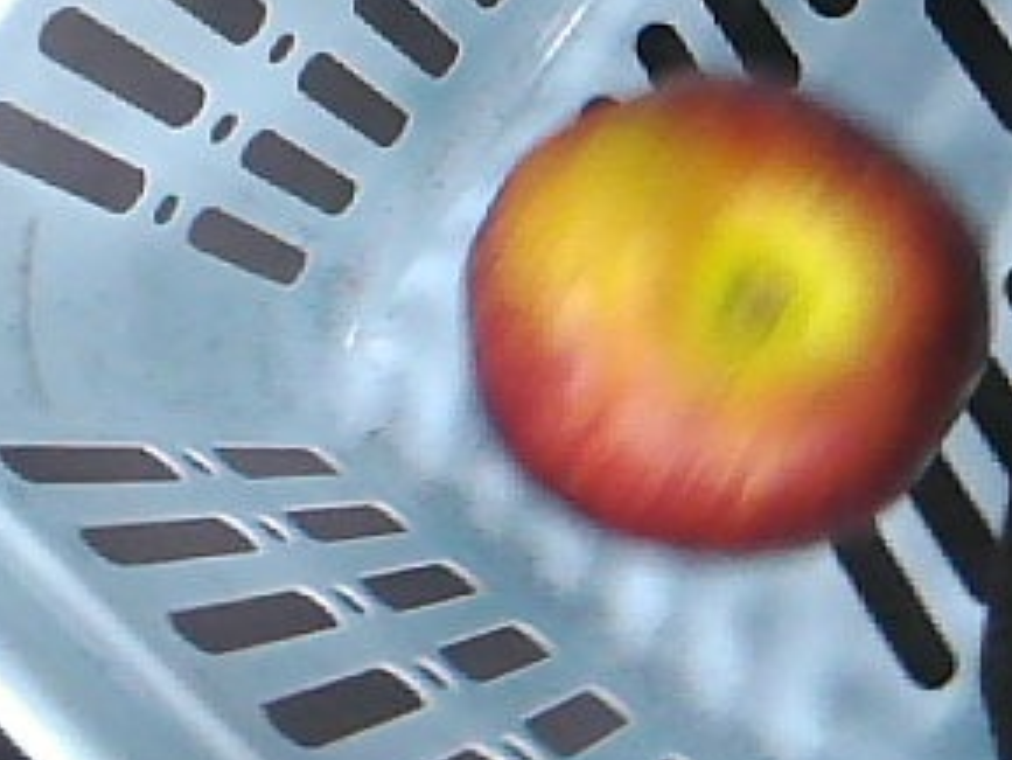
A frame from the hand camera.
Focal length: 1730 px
* **the apple measured width:** 7.5cm
* **the apple camera depth:** 25.8cm
